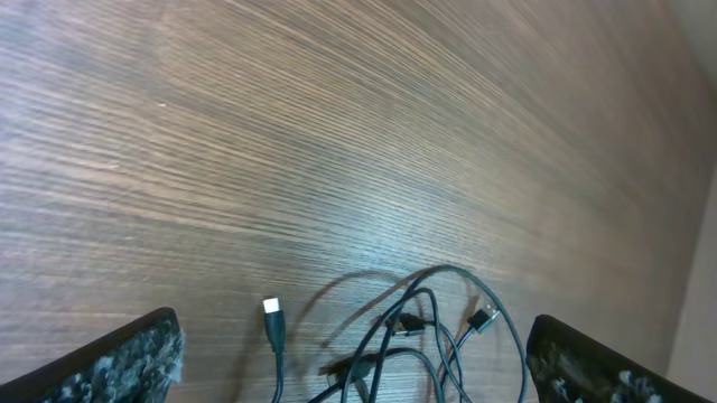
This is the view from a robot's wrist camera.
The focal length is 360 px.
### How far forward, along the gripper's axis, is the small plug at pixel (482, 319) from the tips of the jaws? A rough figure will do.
16 cm along the approach axis.

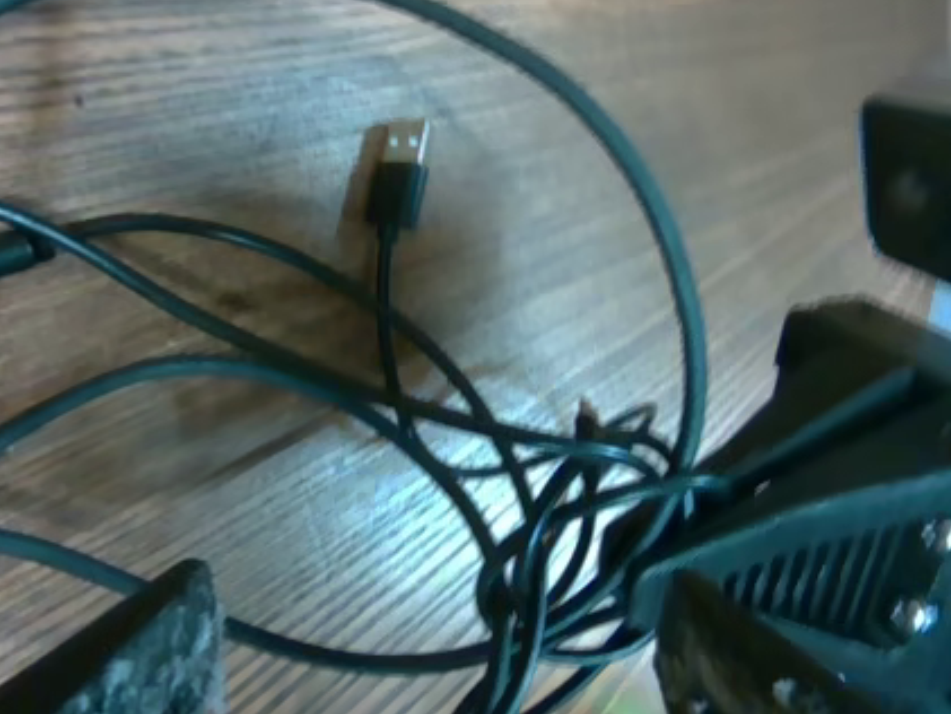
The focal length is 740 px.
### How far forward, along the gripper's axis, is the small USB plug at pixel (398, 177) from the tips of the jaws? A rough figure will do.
12 cm along the approach axis.

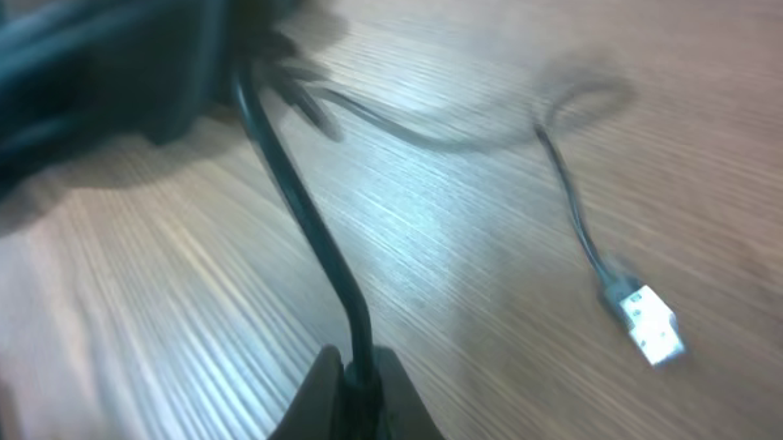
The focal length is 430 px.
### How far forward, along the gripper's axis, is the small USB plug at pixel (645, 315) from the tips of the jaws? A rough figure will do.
5 cm along the approach axis.

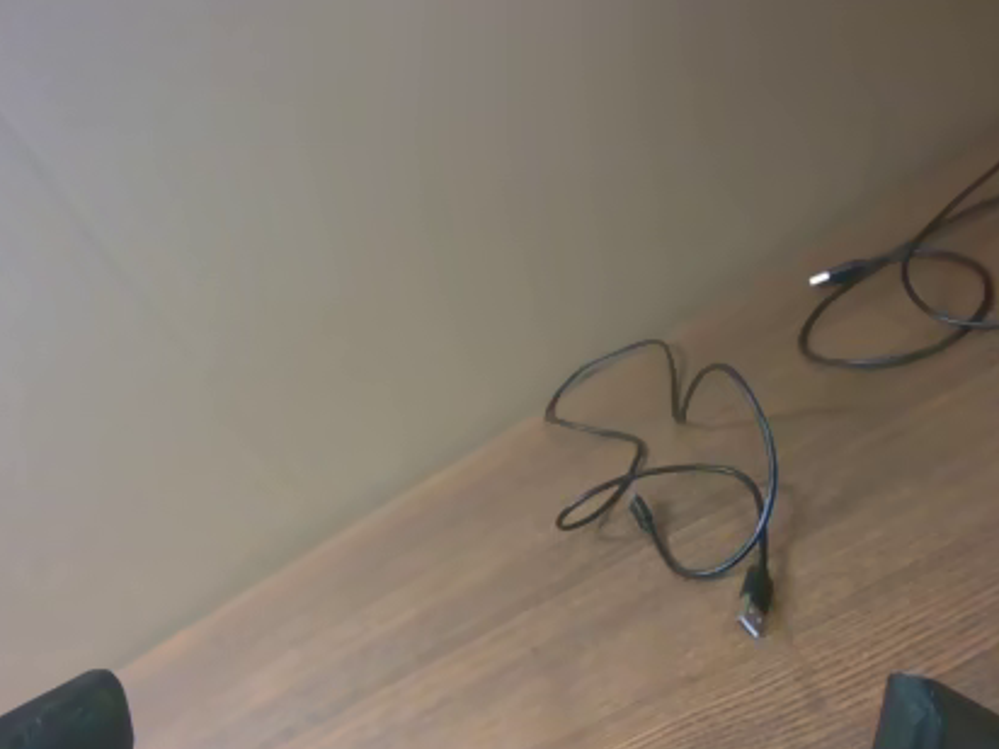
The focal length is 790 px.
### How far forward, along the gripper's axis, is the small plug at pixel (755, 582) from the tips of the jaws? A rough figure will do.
21 cm along the approach axis.

